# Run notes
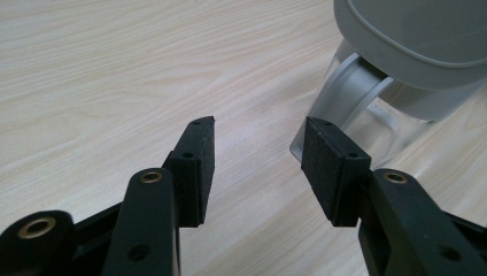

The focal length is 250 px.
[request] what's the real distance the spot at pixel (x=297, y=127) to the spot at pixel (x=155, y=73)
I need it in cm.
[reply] ~13.4 cm
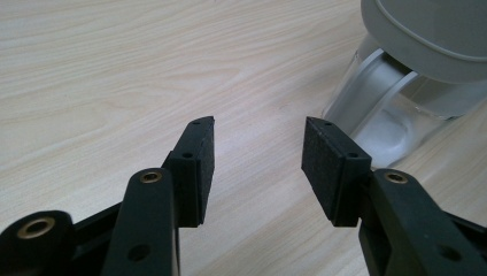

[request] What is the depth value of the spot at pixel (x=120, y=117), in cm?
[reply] The spot at pixel (x=120, y=117) sits about 19.2 cm away.
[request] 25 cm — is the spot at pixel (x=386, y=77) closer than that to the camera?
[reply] yes
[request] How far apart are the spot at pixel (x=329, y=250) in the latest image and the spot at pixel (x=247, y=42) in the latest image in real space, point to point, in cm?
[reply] Estimated: 21.5 cm.
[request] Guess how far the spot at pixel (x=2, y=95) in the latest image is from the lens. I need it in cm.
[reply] That's 19.1 cm.
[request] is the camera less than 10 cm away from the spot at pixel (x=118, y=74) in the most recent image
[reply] no
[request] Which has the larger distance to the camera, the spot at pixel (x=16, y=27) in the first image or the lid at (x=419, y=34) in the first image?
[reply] The spot at pixel (x=16, y=27) in the first image is further.
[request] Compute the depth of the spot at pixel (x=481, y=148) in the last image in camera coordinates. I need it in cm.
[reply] Depth: 22.3 cm.
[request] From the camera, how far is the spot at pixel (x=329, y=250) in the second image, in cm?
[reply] About 15.5 cm.
